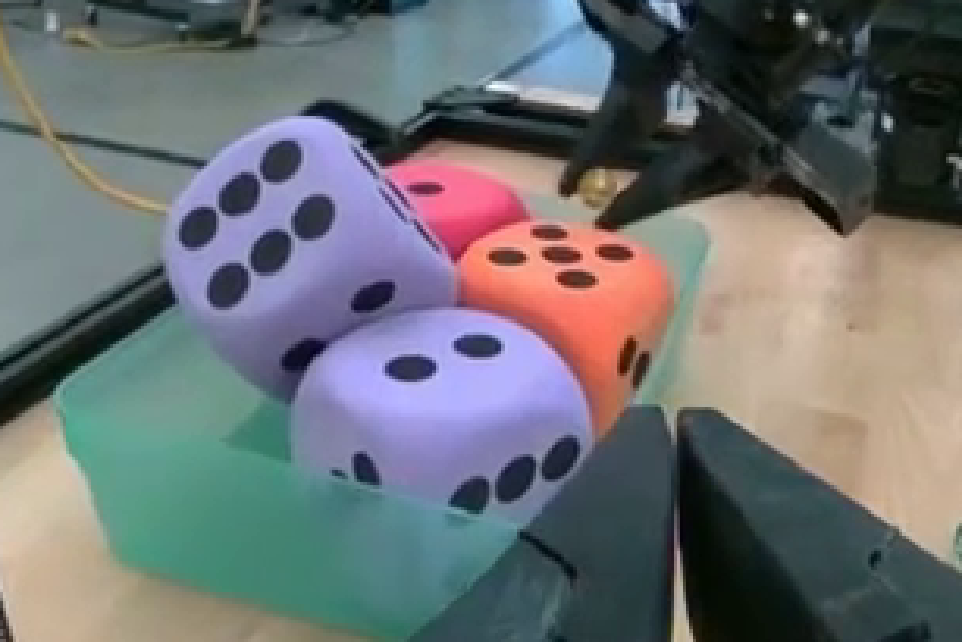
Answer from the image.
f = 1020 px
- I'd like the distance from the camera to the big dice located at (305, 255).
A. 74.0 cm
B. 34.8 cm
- B.
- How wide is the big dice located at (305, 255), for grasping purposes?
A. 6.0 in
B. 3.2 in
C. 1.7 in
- B.
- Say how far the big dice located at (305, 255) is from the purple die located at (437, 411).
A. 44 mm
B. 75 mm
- B.
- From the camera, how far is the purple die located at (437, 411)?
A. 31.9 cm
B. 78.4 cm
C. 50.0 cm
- A.
